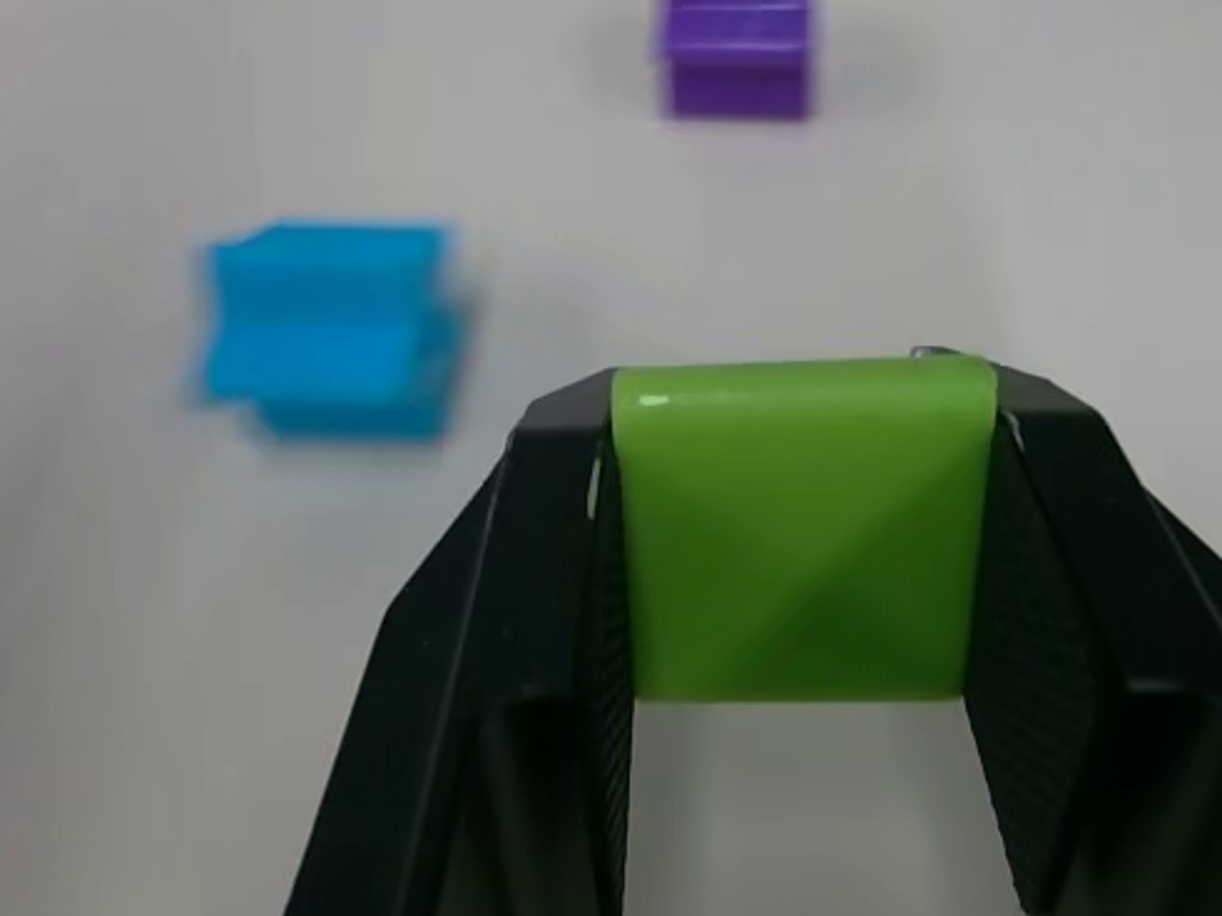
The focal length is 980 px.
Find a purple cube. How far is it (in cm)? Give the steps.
Pixel: (740, 16)
Edges: (660, 31), (812, 31)
Apparent size = 812 − 660 = 152 px
Physical size ≈ 3.0 cm
Depth = focal length × physical size / apparent size = 980 × 3.0 / 152 = 19.3 cm
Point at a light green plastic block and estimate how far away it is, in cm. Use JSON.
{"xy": [800, 499], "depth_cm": 7.6}
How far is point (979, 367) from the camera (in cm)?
7.8
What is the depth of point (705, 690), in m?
0.08
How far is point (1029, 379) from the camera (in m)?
0.08
